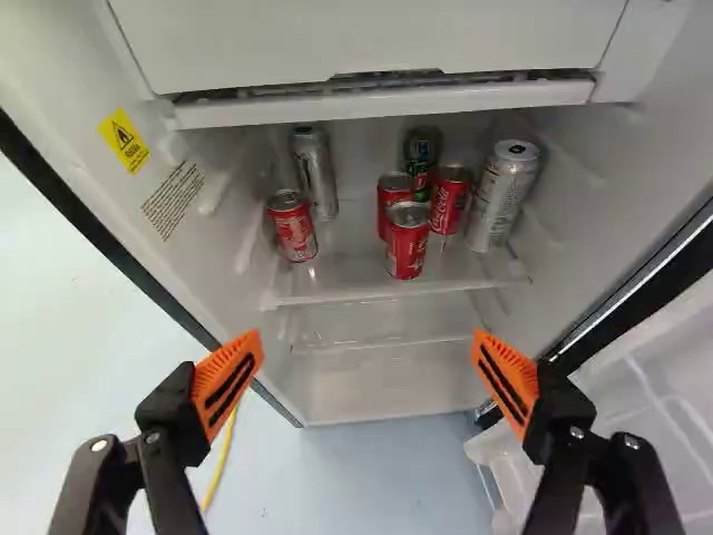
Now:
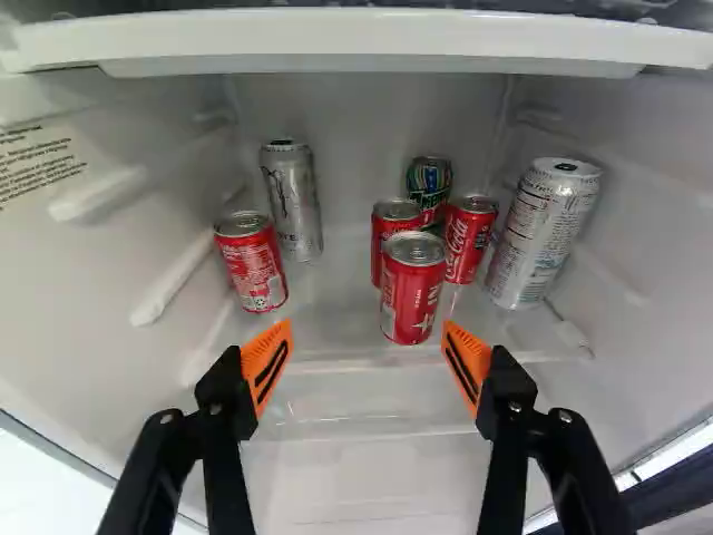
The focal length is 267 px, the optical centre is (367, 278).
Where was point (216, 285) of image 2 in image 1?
[267, 242]
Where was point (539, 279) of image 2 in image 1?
[498, 230]
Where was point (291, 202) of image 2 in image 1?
[314, 178]
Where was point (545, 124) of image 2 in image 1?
hidden
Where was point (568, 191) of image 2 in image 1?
[514, 170]
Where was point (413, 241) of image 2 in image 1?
[407, 209]
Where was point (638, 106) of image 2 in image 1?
[567, 106]
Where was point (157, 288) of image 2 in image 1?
[243, 248]
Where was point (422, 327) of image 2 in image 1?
[414, 267]
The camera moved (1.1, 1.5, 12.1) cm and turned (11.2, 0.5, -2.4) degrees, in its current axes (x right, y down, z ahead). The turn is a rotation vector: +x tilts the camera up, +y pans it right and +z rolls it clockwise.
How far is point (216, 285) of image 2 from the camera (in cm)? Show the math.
Same point in image 1: (267, 242)
Lens distortion: small
Without the rotation = (267, 242) rotated by (-11.2, -0.5, 2.4) degrees = (266, 290)
Disparity in x = 266 − 216 = 50 px
Pixels from centre = 266 − 367 = -101 px
Depth = (focal length × move right − pixels from centre × move ahead) ÷ disparity = (267 × 1.1 − (-101) × 12.1) ÷ 50 = (293.7 − (-1222.1)) ÷ 50 = 1515.8 ÷ 50 = 30.3 cm
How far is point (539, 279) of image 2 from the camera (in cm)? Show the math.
Same point in image 1: (498, 230)
Lens distortion: small
Without the rotation = (498, 230) rotated by (-11.2, -0.5, 2.4) degrees = (494, 288)
Disparity in x = 494 − 539 = -45 px
Pixels from centre = 494 − 367 = 127 px
Depth = (focal length × move right − pixels from centre × move ahead) ÷ disparity = (267 × 1.1 − 127 × 12.1) ÷ (-45) = (293.7 − 1536.7) ÷ (-45) = -1243 ÷ (-45) = 27.6 cm
